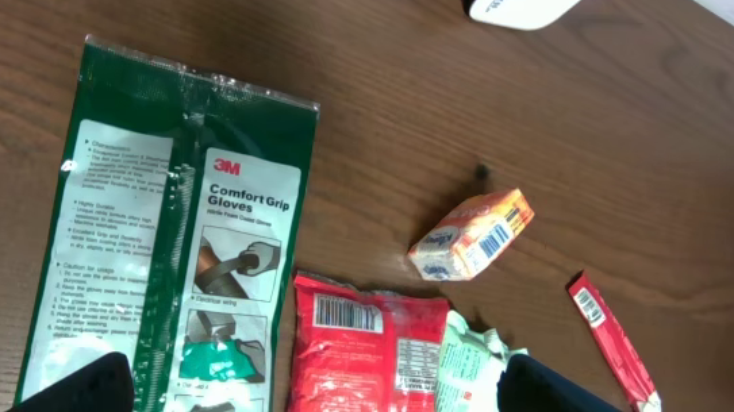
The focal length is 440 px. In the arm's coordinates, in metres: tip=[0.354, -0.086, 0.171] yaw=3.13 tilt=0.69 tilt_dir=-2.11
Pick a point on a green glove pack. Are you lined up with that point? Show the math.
Green glove pack: pixel (184, 164)
Where the gripper would land if lowered straight down: (195, 317)
Gap right in the image ≈ -0.010 m
Gap up in the image ≈ 0.087 m
Image right, in the arm's axes = (cos(yaw), sin(yaw)) = (cos(3.13), sin(3.13)) = (-1.000, 0.012)
Image up, in the arm's axes = (-sin(yaw), cos(yaw)) = (-0.012, -1.000)
Move = gap right · image right + gap up · image up = -0.010 · (-1.000, 0.012) + 0.087 · (-0.012, -1.000) = (0.009, -0.087) m
Goal = tip + move = (0.354, -0.086) + (0.009, -0.087) = (0.363, -0.173) m
Length of the move = √(0.009² + (-0.087)²) = 0.087 m
Lined up (within 0.02 m)? 0.087 ≥ 0.02, so no
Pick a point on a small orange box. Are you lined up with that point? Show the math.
Small orange box: pixel (479, 228)
Where the gripper would land if lowered straight down: (195, 317)
Gap right in the image ≈ 0.168 m
Gap up in the image ≈ 0.055 m
Image right, in the arm's axes = (cos(yaw), sin(yaw)) = (cos(3.13), sin(3.13)) = (-1.000, 0.012)
Image up, in the arm's axes = (-sin(yaw), cos(yaw)) = (-0.012, -1.000)
Move = gap right · image right + gap up · image up = 0.168 · (-1.000, 0.012) + 0.055 · (-0.012, -1.000) = (-0.169, -0.053) m
Goal = tip + move = (0.354, -0.086) + (-0.169, -0.053) = (0.185, -0.139) m
Length of the move = √((-0.169)² + (-0.053)²) = 0.177 m
Lined up (within 0.02 m)? 0.177 ≥ 0.02, so no
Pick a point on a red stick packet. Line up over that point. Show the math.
Red stick packet: pixel (621, 355)
Where the gripper would land if lowered straight down: (195, 317)
Gap right in the image ≈ 0.363 m
Gap up in the image ≈ -0.042 m
Image right, in the arm's axes = (cos(yaw), sin(yaw)) = (cos(3.13), sin(3.13)) = (-1.000, 0.012)
Image up, in the arm's axes = (-sin(yaw), cos(yaw)) = (-0.012, -1.000)
Move = gap right · image right + gap up · image up = 0.363 · (-1.000, 0.012) + (-0.042) · (-0.012, -1.000) = (-0.362, 0.046) m
Goal = tip + move = (0.354, -0.086) + (-0.362, 0.046) = (-0.008, -0.040) m
Length of the move = √((-0.362)² + 0.046²) = 0.365 m
Lined up before moving (within 0.02 m)? 0.365 ≥ 0.02, so no
